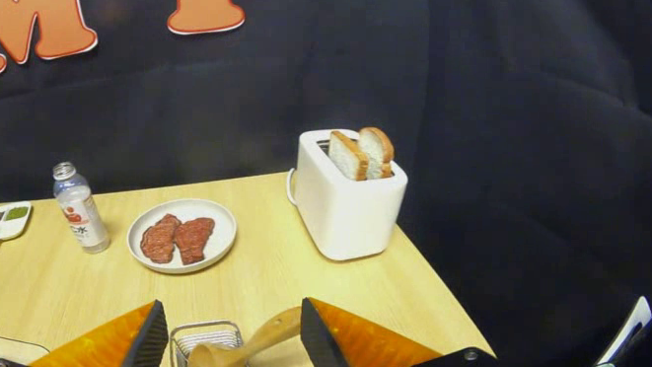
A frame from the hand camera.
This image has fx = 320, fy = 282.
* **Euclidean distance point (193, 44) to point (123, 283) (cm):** 54.3
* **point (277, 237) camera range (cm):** 54.4
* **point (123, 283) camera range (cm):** 40.0
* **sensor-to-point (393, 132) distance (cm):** 85.8
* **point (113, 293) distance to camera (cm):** 37.8
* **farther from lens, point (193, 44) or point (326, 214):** point (193, 44)
